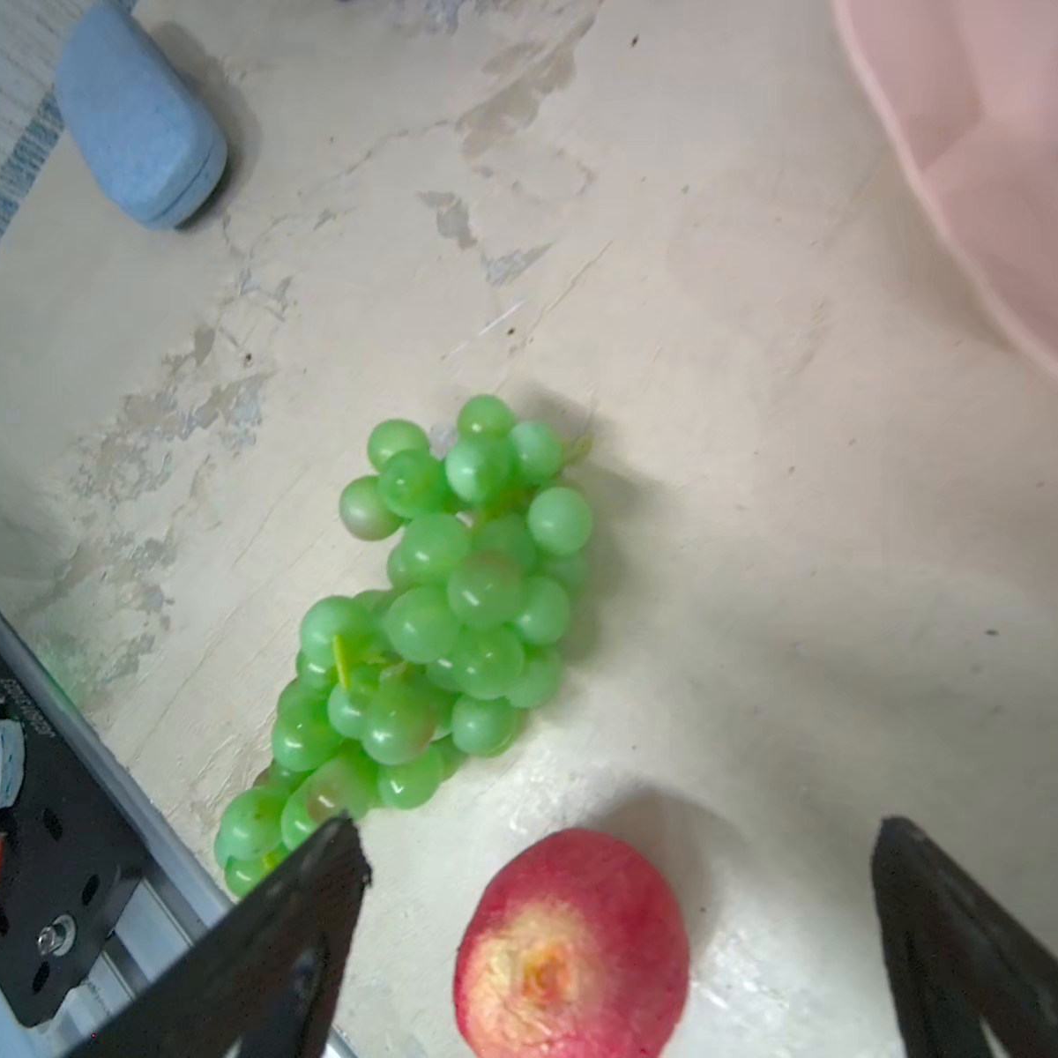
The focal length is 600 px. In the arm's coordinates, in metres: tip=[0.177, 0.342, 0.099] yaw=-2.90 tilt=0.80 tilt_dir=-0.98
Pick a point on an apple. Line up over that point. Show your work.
Apple: at (572, 944)
Going straight down, the gripper lands at: (709, 786)
Offset right in the picture ≈ -0.023 m
Offset up in the picture ≈ -0.025 m
Picture right, in the arm's axes = (cos(yaw), sin(yaw)) = (cos(-2.90), sin(-2.90)) = (-0.971, -0.239)
Picture up, in the arm's axes = (-sin(yaw), cos(yaw)) = (0.239, -0.971)
Move = offset right · picture right + offset up · picture up = -0.023 · (-0.971, -0.239) + (-0.025) · (0.239, -0.971) = (0.016, 0.030) m
Goal = tip + move = (0.177, 0.342) + (0.016, 0.030) = (0.193, 0.372) m
Distance to move = √(0.016² + 0.030²) = 0.034 m
Already lined up (within 0.02 m)? 0.034 ≥ 0.02, so no
